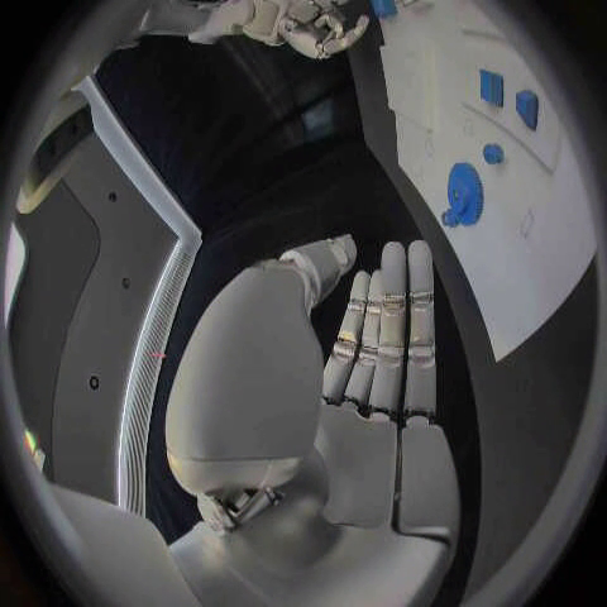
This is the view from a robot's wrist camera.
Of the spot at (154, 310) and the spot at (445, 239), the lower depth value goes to the spot at (445, 239).
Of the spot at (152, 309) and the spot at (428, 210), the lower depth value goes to the spot at (428, 210).
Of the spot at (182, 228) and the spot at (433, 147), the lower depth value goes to the spot at (433, 147).
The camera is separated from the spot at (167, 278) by 1.38 m.
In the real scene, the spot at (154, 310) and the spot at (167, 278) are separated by 0.28 m, point to point.
